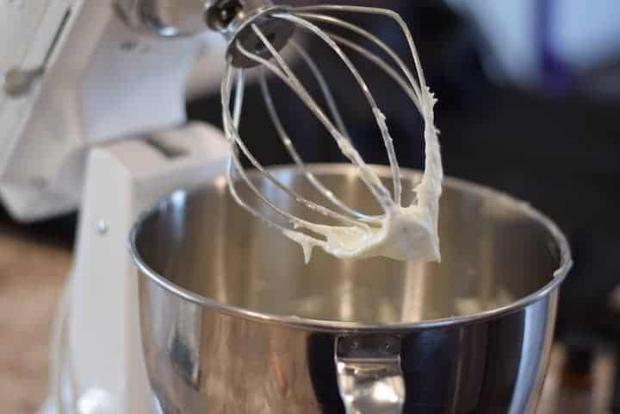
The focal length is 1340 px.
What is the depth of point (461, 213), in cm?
80.8
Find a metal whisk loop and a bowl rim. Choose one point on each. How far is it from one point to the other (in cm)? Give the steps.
Metal whisk loop: at (331, 124), depth ≈ 66.7 cm
Bowl rim: at (360, 326), depth ≈ 59.4 cm
Offset across the image ≈ 9.4 cm
Depth offset = 66.7 - 59.4 = 7.3 cm
Straight-line distance = √(offset across the image² + depth offset²) = √(9.4² + 7.3²) = 11.9 cm
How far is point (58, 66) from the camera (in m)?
0.774
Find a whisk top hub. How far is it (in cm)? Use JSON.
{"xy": [252, 39], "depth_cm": 69.2}
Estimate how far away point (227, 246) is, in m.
0.827
